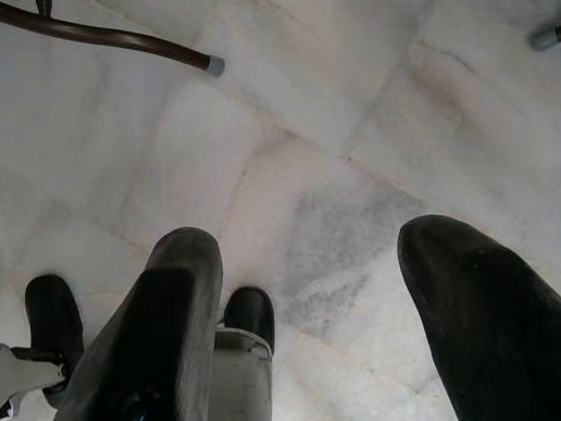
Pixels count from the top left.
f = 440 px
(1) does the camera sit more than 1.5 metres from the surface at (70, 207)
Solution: nope
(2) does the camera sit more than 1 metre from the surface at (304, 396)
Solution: nope
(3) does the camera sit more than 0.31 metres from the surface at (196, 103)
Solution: yep
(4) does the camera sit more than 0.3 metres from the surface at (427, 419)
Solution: yep
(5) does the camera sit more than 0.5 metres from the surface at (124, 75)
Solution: yep
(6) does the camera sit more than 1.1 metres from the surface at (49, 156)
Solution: nope
